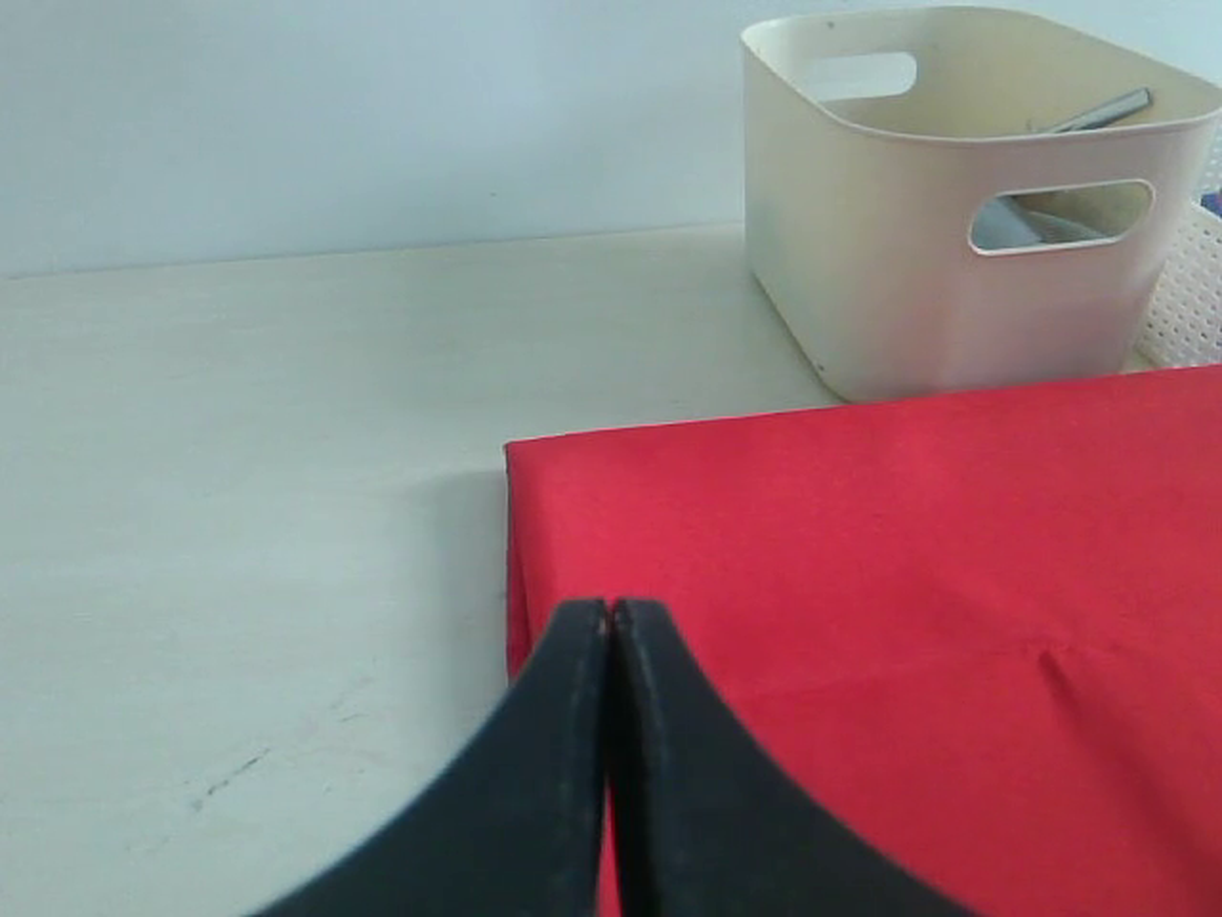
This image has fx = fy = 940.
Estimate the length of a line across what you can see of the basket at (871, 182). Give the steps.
True size ≈ 23.1 cm
Opposite edges: (746, 207), (1189, 199)
Size in pixels = √((1189 - 746)² + (207 - 199)²) = 443 px
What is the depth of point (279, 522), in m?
0.422
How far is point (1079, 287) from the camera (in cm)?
42.3
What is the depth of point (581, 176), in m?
0.653
